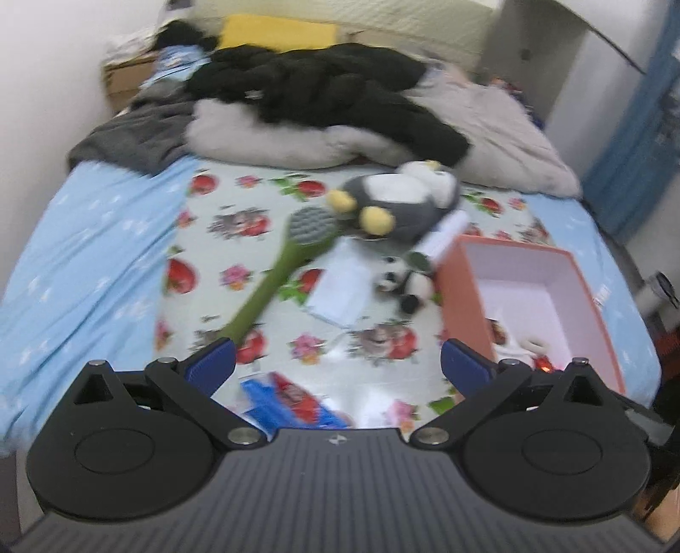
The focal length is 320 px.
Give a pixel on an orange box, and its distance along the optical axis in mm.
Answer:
(461, 298), 507 mm

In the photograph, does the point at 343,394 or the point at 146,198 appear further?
the point at 146,198

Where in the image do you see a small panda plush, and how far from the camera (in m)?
(408, 283), 0.553 m

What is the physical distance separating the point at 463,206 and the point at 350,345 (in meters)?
0.502

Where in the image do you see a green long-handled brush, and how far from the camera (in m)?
(272, 285), 0.535 m

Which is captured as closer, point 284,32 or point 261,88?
point 261,88

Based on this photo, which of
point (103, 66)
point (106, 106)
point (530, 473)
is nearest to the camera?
point (530, 473)

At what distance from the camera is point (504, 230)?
29.98 inches

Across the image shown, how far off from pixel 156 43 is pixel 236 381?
1.825m

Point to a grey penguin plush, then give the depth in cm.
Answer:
(400, 200), 59.0 cm

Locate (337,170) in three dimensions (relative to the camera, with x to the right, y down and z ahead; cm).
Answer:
(-0.4, -24.4, 78.4)

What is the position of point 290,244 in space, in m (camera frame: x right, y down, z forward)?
(-0.088, -0.041, 0.577)

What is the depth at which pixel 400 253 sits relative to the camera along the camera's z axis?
0.638m

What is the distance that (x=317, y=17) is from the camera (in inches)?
56.27

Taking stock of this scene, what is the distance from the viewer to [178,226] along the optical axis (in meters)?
0.566

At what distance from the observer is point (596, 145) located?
67.77 inches

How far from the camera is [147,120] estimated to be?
2.469 feet

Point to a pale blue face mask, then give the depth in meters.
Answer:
(340,289), 0.569 meters

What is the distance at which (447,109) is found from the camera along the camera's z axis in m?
0.964

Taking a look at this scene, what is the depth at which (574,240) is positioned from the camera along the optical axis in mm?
804

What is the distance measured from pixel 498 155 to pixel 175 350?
3.216 feet

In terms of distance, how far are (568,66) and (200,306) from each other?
2.278 metres
